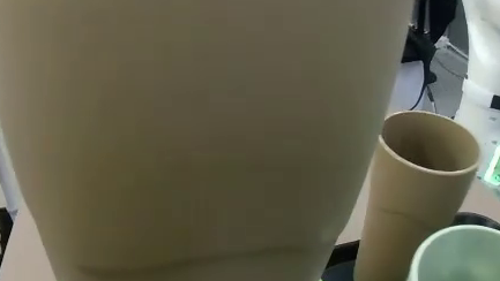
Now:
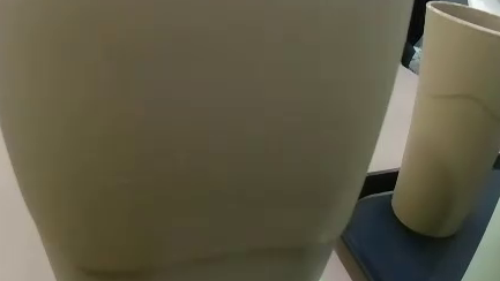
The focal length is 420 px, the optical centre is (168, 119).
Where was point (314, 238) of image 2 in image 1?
on the gripper
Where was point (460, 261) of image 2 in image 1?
out of view
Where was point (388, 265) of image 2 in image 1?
out of view
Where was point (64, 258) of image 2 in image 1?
on the gripper
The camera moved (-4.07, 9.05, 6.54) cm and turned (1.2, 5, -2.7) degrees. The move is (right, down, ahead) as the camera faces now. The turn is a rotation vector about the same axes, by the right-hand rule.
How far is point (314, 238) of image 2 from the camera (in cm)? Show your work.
Same point in image 1: it moves with the camera, so can't triangulate
Depth by eye ~ 7.4 cm
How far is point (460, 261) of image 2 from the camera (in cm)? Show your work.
Same point in image 1: out of view, so can't triangulate
Depth by eye ~ 23.3 cm
